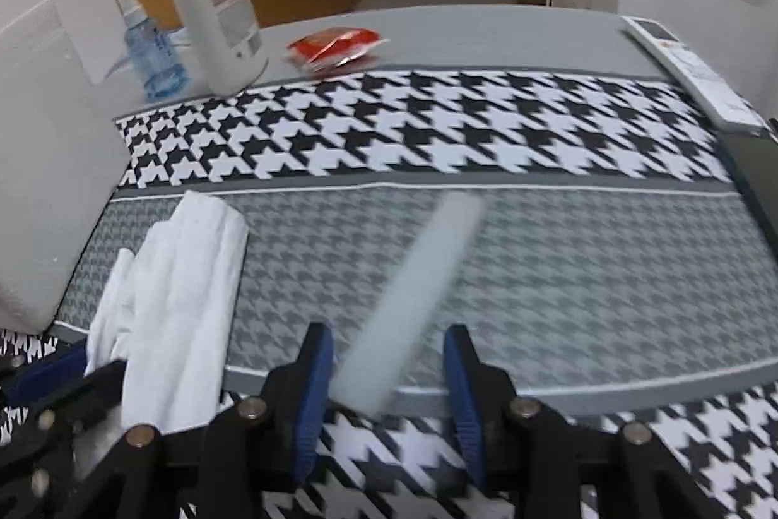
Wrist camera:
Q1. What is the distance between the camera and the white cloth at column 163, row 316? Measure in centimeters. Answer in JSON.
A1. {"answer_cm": 14.1}

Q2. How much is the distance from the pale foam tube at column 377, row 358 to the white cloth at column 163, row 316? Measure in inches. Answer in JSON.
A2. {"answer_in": 3.6}

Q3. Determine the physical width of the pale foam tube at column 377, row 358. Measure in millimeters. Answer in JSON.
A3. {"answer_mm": 21}

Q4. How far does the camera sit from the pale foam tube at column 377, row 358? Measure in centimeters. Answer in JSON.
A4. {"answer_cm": 13.6}

